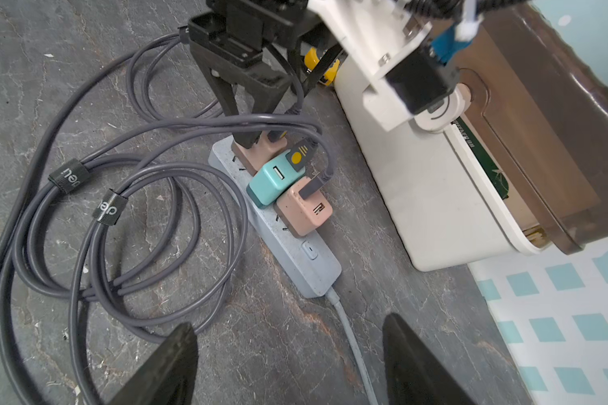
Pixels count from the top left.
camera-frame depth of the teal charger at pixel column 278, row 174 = 9.2in
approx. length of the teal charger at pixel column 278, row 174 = 2.4in
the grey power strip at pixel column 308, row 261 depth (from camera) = 10.4in
